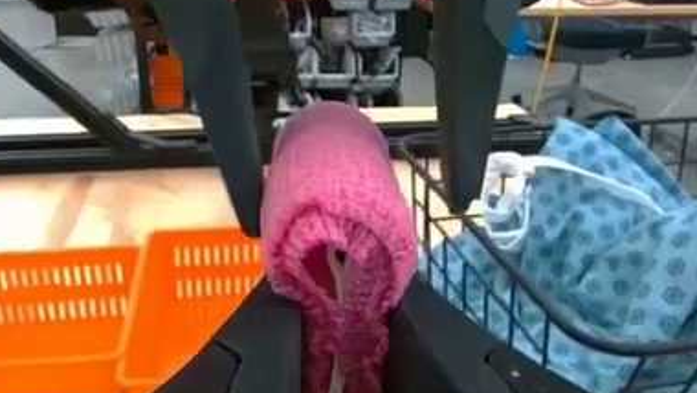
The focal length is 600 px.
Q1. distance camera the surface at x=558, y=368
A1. 33 centimetres.

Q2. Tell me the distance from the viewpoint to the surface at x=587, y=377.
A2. 33 centimetres.

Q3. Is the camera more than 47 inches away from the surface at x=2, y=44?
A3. No.

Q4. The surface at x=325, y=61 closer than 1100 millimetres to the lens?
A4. No.

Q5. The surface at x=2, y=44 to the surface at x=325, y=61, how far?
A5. 187 centimetres.

